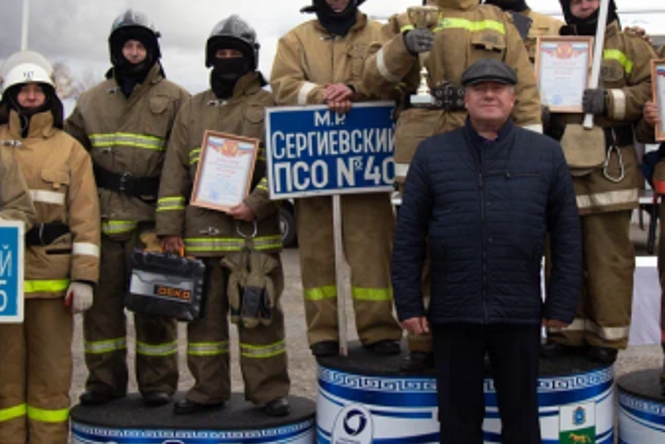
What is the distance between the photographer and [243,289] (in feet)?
18.6

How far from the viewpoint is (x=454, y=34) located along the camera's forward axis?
5.38 m

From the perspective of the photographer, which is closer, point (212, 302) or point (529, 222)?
point (529, 222)

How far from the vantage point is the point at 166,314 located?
5.66 meters

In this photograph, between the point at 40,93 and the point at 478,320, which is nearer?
the point at 478,320

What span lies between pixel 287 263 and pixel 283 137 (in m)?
10.7

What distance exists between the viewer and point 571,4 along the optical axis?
20.2 ft

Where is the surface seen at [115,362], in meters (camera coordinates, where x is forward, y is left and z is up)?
(6.23, 1.31, -0.85)

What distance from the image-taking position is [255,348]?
5.78 m

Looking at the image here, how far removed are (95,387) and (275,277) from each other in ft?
4.49

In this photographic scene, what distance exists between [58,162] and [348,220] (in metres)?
1.70

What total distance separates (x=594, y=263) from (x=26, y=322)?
326 cm

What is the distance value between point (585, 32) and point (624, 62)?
420 millimetres

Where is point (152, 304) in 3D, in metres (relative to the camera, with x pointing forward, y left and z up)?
(5.66, 0.99, -0.46)

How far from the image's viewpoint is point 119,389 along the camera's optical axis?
630cm

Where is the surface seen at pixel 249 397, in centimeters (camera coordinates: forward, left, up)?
(589, 48, -102)

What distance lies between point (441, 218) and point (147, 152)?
7.07 ft

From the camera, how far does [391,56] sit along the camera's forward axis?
17.3ft

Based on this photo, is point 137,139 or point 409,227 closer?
point 409,227

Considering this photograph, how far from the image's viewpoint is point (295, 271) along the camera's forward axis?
1521 centimetres

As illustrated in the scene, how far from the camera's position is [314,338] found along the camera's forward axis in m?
5.82
